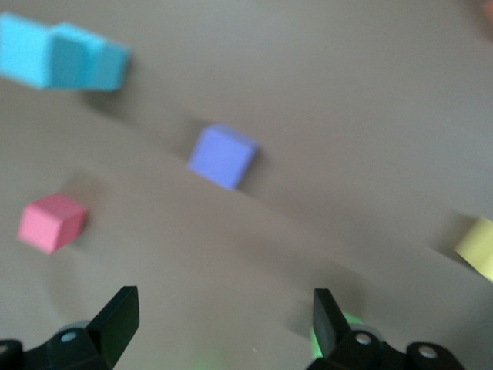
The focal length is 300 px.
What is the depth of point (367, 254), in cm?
44.0
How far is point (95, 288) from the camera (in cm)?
53.8
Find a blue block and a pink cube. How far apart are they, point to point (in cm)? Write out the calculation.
Blue block: at (41, 59), depth: about 31.5 cm
Pink cube: at (51, 221), depth: about 43.7 cm
Gap in the image plane: about 20.0 cm
Depth gap = 43.7 - 31.5 = 12.2 cm
Straight-line distance = sqrt(gap in the image plane^2 + depth gap^2) = sqrt(20.0^2 + 12.2^2) = 23.4 cm
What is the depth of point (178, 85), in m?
0.42
